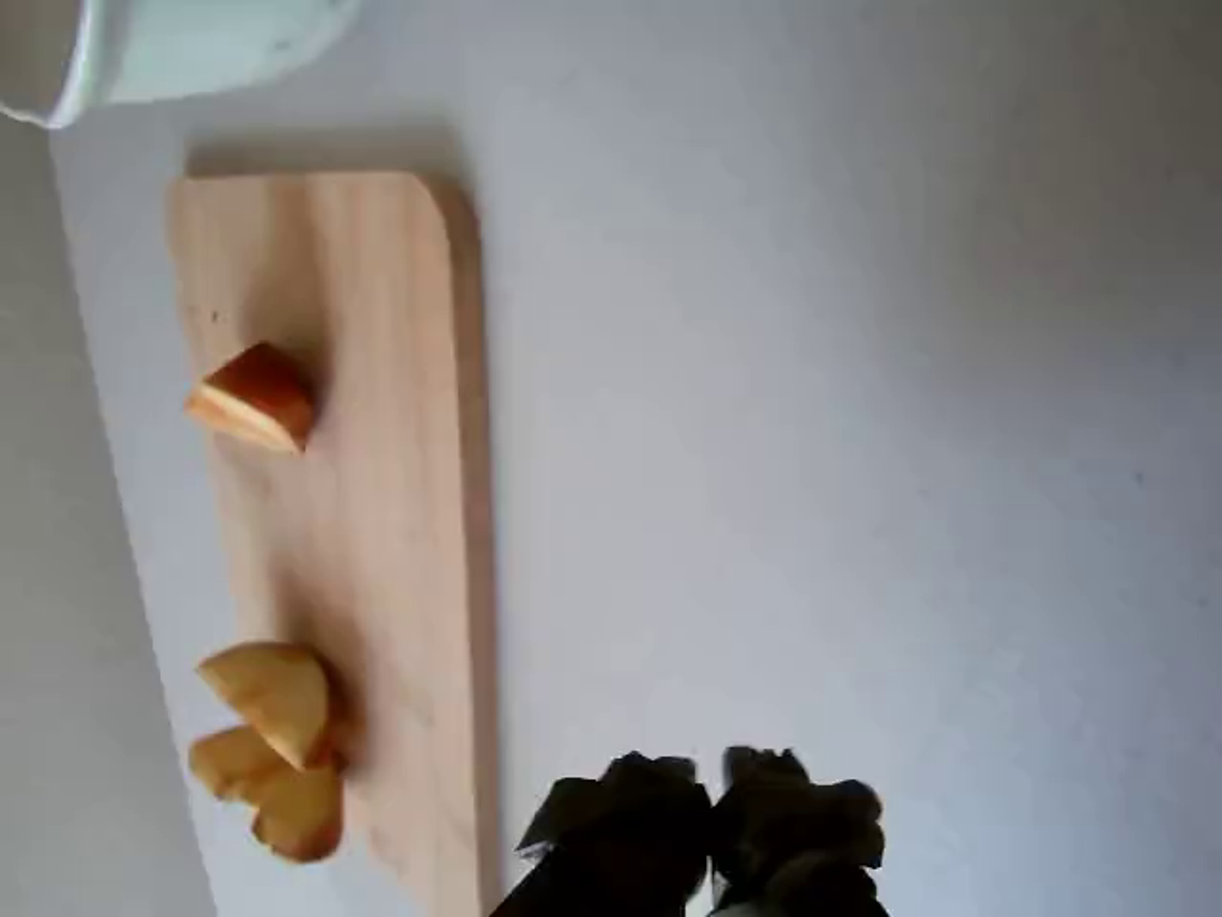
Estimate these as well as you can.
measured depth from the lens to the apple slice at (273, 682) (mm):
248
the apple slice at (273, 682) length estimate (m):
0.048
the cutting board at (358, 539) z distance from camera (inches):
8.6
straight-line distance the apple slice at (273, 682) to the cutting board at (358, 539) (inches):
2.9
